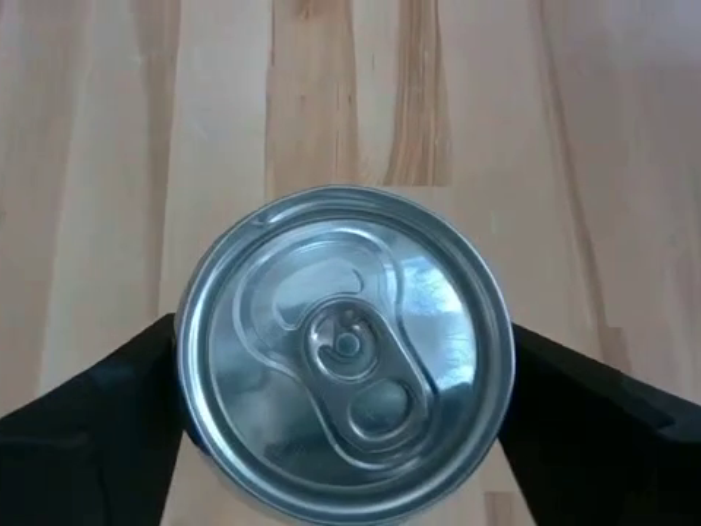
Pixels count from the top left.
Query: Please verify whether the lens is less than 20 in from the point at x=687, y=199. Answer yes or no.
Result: yes
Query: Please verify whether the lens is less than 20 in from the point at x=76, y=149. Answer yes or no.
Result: yes
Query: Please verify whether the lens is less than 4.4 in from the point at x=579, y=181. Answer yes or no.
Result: no
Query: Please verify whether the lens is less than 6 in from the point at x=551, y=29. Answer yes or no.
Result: no
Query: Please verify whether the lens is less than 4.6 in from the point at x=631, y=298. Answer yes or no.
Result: no
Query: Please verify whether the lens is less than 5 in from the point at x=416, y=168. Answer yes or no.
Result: no
